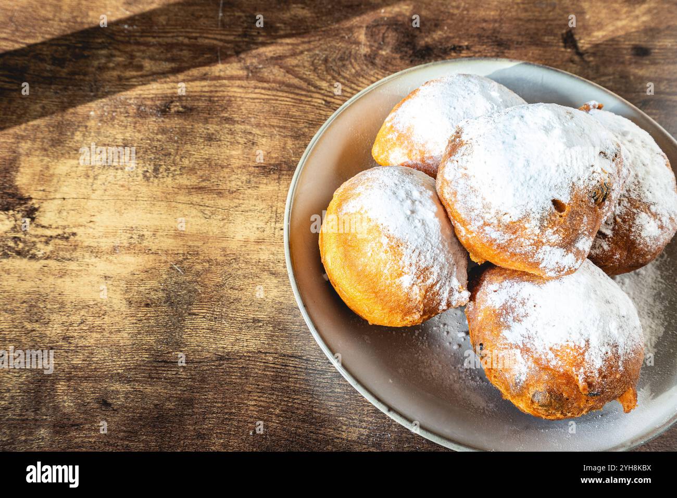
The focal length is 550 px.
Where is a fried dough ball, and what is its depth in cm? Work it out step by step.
Pixel: (530, 186)
Edge pixels: (444, 207), (622, 163)
Span in pixels = √((622 - 444)² + (207 - 163)²) = 183 px
Physical span ≈ 7.8 cm
Depth = focal length × physical span / span in pixels = 550 × 7.8 / 183 = 23.4 cm
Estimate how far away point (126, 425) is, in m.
0.296
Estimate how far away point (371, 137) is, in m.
0.303
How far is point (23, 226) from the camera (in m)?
0.327
